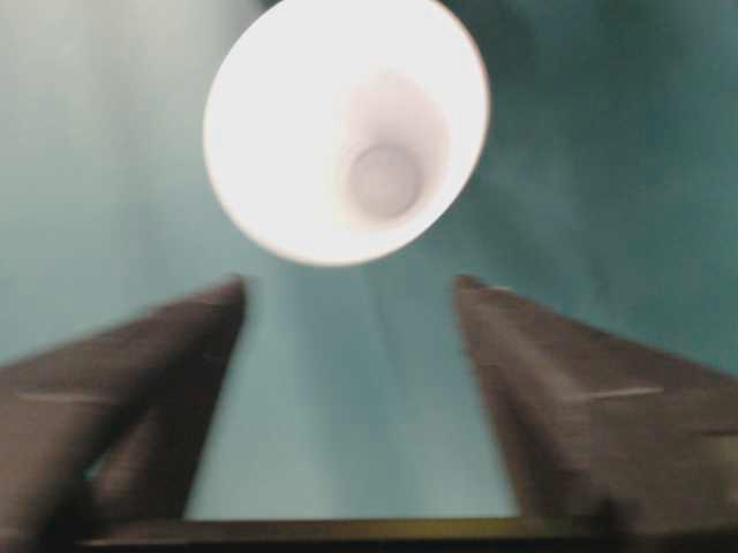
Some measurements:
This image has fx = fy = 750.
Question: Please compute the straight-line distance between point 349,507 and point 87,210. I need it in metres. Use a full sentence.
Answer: Measured point to point, point 349,507 and point 87,210 are 0.152 metres apart.

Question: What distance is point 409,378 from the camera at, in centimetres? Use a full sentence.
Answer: The distance between the lens and point 409,378 is 26.7 centimetres.

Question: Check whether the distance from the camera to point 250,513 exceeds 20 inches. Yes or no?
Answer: no

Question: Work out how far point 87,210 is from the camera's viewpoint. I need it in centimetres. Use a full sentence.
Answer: The z-distance from the camera to point 87,210 is 29.2 centimetres.

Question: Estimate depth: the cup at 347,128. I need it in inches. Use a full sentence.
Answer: The estimated depth of the cup at 347,128 from the camera is 10.3 inches.

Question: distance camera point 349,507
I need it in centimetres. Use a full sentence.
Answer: Measured from the camera, point 349,507 is 26.6 centimetres away.

